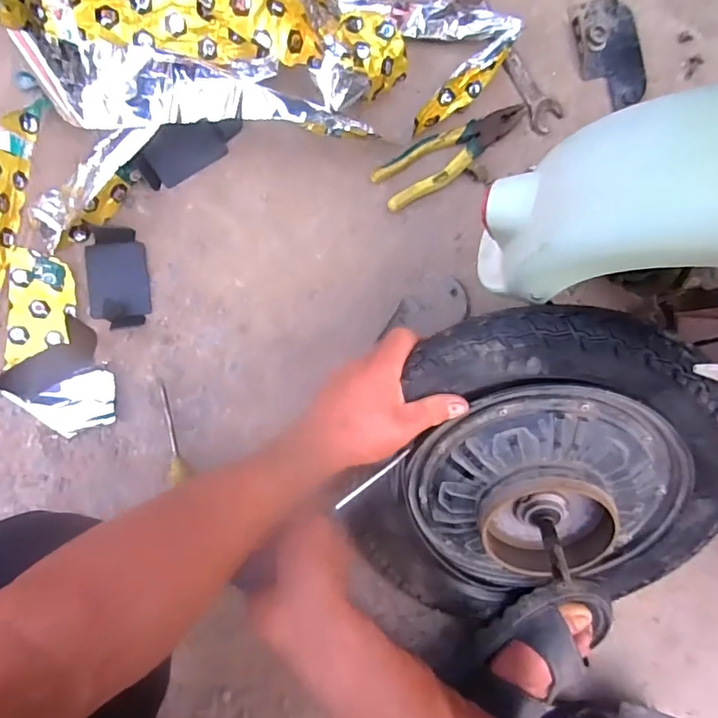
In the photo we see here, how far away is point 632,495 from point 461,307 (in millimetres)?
262

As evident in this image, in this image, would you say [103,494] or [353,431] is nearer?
[353,431]

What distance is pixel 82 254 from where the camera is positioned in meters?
0.534

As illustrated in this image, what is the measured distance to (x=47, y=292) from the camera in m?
0.528

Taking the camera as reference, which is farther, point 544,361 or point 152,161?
point 152,161

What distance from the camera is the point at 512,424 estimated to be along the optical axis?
445mm

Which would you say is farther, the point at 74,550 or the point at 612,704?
the point at 612,704

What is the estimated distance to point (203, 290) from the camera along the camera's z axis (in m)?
0.559

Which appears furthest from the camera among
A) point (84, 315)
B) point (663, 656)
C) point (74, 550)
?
point (663, 656)

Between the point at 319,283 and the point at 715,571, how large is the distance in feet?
2.089

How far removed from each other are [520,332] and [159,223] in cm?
39.2

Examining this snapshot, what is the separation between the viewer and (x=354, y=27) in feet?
1.688

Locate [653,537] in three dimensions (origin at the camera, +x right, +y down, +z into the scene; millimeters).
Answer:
(295, 179, 510)

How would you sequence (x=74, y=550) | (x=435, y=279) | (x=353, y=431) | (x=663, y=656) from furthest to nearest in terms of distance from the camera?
(x=663, y=656)
(x=435, y=279)
(x=353, y=431)
(x=74, y=550)

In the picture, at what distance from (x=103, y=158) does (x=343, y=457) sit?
37.2cm

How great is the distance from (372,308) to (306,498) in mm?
255

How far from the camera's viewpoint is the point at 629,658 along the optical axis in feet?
2.124

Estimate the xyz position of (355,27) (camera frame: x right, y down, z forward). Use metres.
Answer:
(-0.003, -0.333, 0.514)

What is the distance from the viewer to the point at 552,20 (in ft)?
2.021

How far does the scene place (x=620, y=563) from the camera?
0.530 metres

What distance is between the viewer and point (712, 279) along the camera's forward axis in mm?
518

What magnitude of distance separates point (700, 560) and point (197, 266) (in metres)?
0.729

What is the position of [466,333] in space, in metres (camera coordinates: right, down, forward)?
(0.089, -0.021, 0.422)
